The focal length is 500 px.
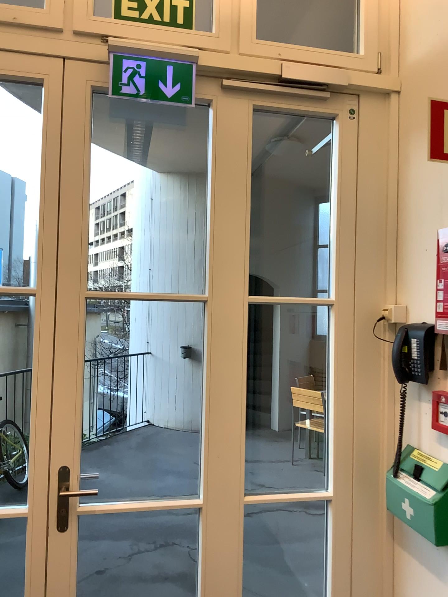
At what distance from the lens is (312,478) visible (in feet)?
10.1

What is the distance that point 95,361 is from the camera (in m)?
3.77

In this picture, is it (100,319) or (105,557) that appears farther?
(100,319)

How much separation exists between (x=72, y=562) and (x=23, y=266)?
10.3ft

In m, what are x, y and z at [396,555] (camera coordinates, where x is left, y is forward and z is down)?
(-0.69, 1.98, 1.05)

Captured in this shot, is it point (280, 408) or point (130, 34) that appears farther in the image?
point (280, 408)

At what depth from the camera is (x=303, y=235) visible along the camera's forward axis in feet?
10.5

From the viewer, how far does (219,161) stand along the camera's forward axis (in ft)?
6.41

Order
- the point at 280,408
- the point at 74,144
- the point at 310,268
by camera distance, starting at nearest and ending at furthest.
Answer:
the point at 74,144 → the point at 310,268 → the point at 280,408

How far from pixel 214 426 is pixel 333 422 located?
49 cm

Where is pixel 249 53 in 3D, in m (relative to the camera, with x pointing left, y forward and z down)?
(-0.10, 1.93, -0.93)

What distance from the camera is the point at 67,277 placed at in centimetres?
180

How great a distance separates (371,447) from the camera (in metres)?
2.02

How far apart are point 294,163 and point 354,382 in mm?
1867

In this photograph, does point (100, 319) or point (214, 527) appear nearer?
point (214, 527)

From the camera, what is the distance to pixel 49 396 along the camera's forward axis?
1.79 meters

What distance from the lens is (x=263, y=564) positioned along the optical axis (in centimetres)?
326

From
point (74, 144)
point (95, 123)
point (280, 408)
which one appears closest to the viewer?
point (74, 144)

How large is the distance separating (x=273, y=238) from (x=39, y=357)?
251 cm

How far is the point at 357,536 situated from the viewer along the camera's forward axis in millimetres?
1999

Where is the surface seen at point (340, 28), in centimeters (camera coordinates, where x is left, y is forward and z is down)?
(-63, 265, -141)

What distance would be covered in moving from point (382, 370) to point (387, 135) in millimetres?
972

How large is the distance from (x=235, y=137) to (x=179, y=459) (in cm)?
314
